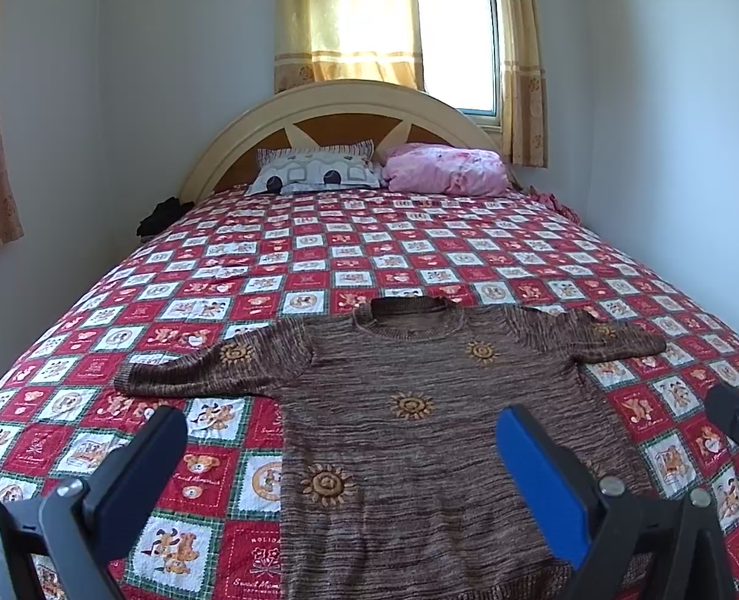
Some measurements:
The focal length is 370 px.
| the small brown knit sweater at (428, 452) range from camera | 35.1 cm |
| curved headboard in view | yes |
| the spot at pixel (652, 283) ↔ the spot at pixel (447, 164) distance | 97.8 cm |
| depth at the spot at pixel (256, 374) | 46.4 cm |
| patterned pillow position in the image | (316, 170) |
